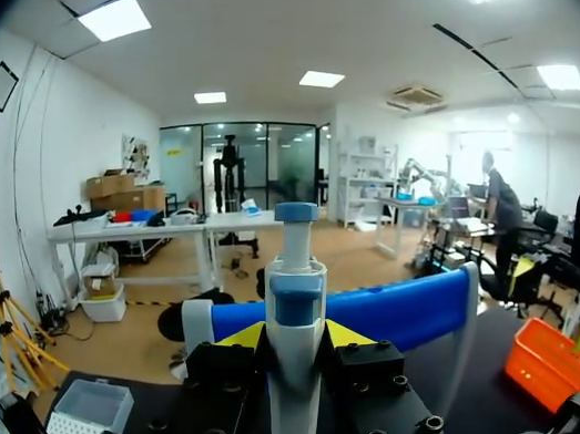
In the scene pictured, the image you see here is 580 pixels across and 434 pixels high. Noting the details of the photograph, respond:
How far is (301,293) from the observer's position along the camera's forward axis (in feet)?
0.310

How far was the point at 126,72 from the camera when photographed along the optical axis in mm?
2188

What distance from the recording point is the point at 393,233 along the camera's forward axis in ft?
13.491

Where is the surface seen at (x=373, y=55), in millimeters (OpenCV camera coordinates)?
(994, -1998, 2255)

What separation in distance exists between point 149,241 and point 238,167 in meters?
1.583

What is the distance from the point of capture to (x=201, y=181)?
18.032ft

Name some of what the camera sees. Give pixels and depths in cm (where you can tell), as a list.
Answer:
- white tip box (83, 416)
- white pipette (295, 291): 9.5 cm

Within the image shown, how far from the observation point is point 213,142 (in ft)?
17.751

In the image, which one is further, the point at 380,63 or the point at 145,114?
the point at 145,114

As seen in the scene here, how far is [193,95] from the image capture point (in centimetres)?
382.8

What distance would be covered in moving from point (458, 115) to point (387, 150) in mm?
1781

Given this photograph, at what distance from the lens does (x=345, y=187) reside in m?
4.500

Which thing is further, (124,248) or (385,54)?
(124,248)

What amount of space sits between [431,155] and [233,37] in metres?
5.043

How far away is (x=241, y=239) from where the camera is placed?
308.1cm

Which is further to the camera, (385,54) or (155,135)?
(155,135)

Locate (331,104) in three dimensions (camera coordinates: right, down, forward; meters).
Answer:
(0.879, -2.471, 4.678)

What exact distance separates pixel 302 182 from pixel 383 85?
3.289m
